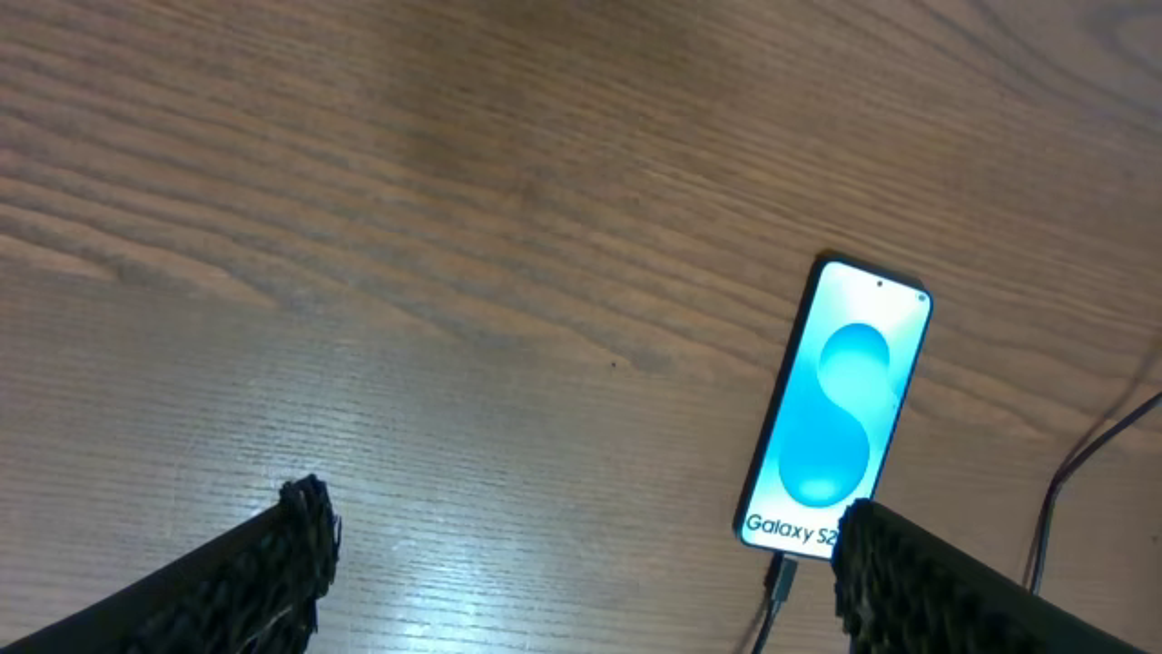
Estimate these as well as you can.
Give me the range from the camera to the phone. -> Approx. 0.311 m
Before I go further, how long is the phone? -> Approx. 0.158 m
